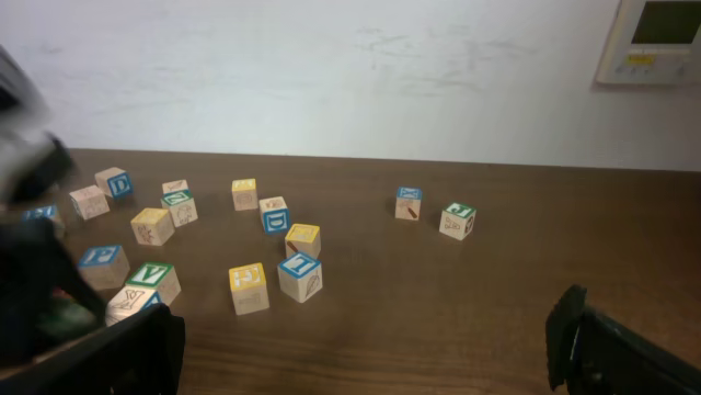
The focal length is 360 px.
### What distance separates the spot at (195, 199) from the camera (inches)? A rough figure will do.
It's 20 in away.

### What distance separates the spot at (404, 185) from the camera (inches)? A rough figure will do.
It's 22 in away.

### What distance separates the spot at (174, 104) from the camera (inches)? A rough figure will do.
It's 24 in away.

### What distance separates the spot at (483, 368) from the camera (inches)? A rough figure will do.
It's 11 in away.

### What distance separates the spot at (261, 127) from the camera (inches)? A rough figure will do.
It's 25 in away.

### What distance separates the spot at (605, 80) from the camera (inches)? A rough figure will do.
It's 21 in away.

